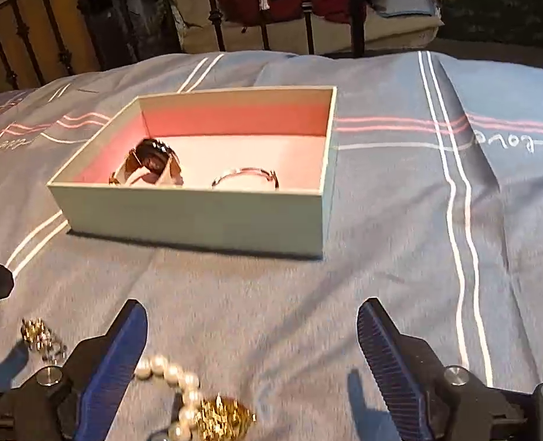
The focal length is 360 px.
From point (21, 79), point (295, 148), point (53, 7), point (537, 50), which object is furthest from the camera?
point (537, 50)

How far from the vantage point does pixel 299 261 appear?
8.38 inches

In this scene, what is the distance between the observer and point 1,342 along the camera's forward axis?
0.572ft

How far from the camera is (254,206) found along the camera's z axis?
0.197 m

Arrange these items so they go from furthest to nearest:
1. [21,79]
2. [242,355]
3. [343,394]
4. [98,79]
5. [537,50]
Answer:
[537,50] → [21,79] → [98,79] → [242,355] → [343,394]

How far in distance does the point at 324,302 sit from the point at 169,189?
0.351ft

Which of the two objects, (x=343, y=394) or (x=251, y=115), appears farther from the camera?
(x=251, y=115)

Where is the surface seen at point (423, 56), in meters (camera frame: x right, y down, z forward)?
(0.210, -0.219, 0.423)

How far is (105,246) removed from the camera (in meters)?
0.240

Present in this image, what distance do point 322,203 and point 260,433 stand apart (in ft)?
0.384

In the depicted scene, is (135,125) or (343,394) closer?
(343,394)

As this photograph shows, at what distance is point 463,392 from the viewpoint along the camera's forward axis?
0.216 ft

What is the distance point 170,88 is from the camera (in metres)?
0.427

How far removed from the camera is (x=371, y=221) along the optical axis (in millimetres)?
229

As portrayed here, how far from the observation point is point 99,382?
71 mm

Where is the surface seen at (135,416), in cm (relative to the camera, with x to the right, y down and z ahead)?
(-6.2, 9.3, 14.3)

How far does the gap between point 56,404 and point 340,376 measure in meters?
0.122

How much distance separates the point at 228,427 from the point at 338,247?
4.89 inches

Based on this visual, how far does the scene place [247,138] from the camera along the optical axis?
331mm

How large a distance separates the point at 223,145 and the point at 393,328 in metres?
0.267

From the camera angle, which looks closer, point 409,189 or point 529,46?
point 409,189

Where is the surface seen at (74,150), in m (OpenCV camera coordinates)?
(-0.217, -0.077, 0.351)

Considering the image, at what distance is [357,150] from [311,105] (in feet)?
0.184
